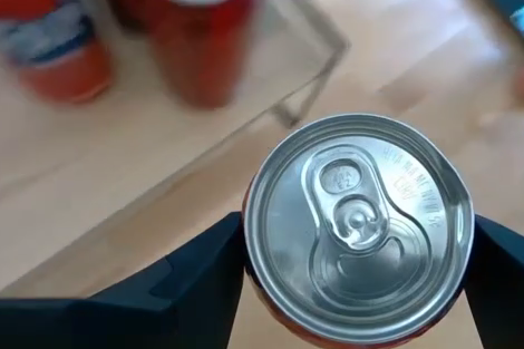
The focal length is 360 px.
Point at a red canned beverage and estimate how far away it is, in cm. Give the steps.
Position in the image: (359, 214)
Endpoints: (245, 233), (473, 233)
Span in pixels = 473 - 245 = 228 px
Physical span: about 5.6 cm
Distance = focal length * physical span / span in pixels = 360 * 5.6 / 228 = 8.8 cm
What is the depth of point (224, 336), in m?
0.084
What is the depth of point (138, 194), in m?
0.259
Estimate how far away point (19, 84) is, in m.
0.255
